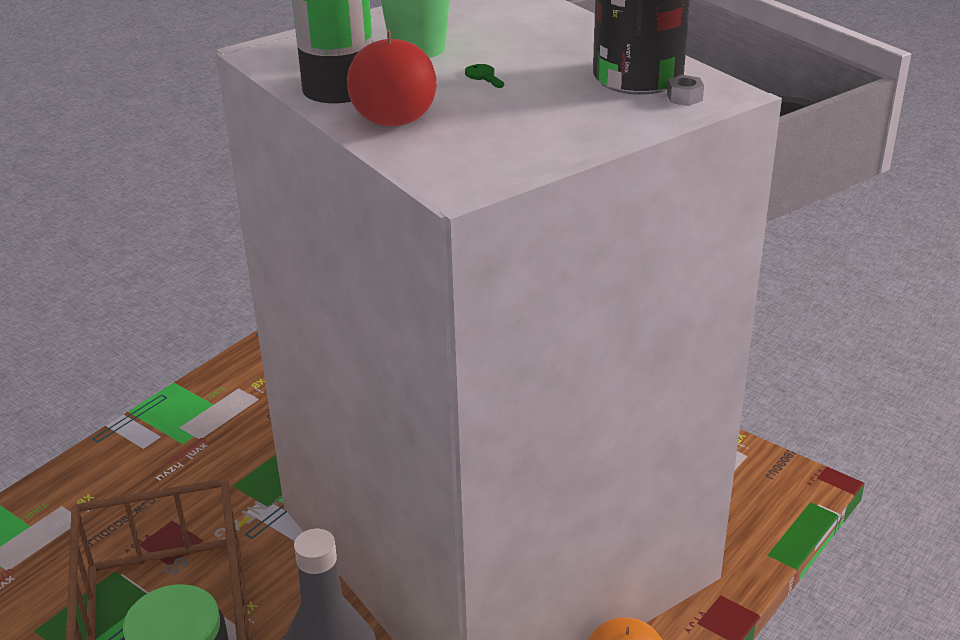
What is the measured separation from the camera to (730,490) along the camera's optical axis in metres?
1.22

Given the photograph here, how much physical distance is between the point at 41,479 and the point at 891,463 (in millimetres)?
1889

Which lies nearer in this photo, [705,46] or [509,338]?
[509,338]

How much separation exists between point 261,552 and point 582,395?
490mm

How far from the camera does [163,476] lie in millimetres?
1435

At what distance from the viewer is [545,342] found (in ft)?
3.12

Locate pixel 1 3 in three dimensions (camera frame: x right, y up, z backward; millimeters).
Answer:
(-1973, 1305, -5126)

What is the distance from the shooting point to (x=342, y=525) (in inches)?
48.72

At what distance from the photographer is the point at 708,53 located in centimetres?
126.9

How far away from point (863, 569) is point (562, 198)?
180.0cm

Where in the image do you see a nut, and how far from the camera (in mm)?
(685, 90), 967 mm

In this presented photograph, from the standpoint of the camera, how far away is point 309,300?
1.10 m

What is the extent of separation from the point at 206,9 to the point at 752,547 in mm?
4226

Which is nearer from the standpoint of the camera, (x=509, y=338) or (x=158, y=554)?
(x=509, y=338)

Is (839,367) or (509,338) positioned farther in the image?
(839,367)

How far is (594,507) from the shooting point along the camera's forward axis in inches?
43.04

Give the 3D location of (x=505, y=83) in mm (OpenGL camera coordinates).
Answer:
(21, 193, -1015)

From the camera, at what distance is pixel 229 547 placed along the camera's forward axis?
120.8 centimetres
